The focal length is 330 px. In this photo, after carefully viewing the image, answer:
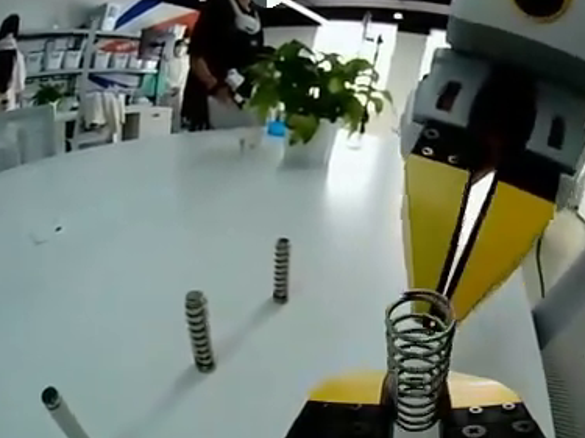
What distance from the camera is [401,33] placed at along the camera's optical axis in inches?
145.96

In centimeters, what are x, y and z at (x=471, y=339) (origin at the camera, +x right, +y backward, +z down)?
(15.5, -25.0, 11.0)

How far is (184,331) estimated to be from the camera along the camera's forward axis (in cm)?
25.1

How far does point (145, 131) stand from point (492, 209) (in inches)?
123.35

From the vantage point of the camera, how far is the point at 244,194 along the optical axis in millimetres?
605

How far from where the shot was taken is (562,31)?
0.09 m

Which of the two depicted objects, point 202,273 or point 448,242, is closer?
point 448,242

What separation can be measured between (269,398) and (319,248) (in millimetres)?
240

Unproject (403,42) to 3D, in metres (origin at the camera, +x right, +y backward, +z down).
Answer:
(1.293, -3.731, -2.349)

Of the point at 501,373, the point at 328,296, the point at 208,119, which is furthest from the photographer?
the point at 208,119

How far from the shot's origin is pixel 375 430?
0.231 ft

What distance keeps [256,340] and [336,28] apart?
15.906 feet

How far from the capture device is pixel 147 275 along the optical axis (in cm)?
32.3

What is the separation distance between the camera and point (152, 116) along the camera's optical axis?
9.196 ft

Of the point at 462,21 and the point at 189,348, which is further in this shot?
the point at 189,348

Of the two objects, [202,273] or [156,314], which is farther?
[202,273]

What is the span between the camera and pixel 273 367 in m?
0.22

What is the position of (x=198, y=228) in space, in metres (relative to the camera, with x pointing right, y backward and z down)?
(-0.132, -0.447, 0.012)

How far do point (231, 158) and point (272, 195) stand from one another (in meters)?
0.33

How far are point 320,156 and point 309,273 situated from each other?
20.85 inches

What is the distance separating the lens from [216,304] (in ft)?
0.94

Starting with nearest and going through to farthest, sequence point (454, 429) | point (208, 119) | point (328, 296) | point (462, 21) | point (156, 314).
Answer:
point (454, 429) → point (462, 21) → point (156, 314) → point (328, 296) → point (208, 119)

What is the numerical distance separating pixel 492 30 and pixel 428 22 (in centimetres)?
448.6
